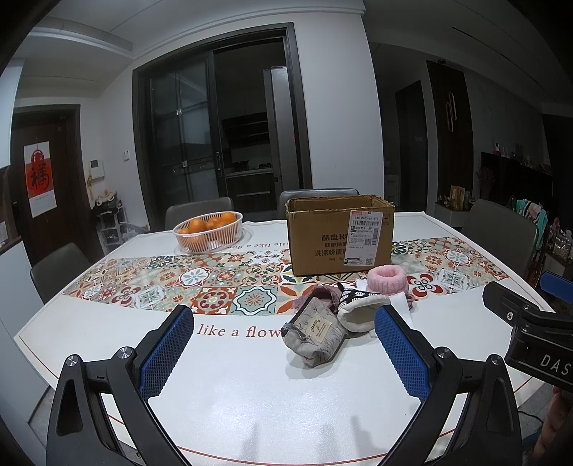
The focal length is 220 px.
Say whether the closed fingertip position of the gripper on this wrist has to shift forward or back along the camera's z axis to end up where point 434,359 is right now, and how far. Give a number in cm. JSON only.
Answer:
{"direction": "back", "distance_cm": 7.1}

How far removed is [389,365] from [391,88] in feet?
13.74

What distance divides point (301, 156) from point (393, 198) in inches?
103.37

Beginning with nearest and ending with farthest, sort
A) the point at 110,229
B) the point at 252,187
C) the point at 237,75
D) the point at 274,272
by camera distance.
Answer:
the point at 274,272, the point at 110,229, the point at 237,75, the point at 252,187

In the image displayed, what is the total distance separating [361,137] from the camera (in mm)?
1479

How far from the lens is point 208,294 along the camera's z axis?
0.47m

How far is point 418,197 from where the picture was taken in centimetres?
287.5

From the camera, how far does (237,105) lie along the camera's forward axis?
316.6cm

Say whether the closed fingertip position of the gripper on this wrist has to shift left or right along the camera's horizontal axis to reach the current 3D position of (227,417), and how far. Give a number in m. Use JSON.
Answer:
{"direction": "left", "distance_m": 0.069}

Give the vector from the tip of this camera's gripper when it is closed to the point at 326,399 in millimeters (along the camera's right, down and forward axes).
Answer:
(54, 159, 91)

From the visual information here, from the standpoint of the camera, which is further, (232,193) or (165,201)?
(232,193)

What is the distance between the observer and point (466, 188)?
215.1 centimetres

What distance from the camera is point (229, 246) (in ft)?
2.35

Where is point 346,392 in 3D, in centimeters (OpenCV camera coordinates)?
(8.0, 18.9, 22.6)

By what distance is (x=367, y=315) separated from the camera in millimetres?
314

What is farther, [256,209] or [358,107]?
[256,209]

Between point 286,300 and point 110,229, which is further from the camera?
point 110,229

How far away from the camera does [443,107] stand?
1.80 metres

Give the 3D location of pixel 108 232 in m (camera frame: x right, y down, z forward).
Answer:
(-1.764, -0.119, 1.703)

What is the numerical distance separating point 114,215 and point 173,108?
114.7cm

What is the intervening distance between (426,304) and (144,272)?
0.75 metres

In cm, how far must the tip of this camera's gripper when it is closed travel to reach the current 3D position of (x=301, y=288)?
33.6

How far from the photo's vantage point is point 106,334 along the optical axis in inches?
12.90

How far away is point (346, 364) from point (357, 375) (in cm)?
2.4

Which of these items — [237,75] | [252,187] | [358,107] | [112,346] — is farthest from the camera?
[252,187]

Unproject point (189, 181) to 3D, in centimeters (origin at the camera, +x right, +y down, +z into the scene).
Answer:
(-85.8, -56.8, 182.4)

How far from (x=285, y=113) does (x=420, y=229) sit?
144.6cm
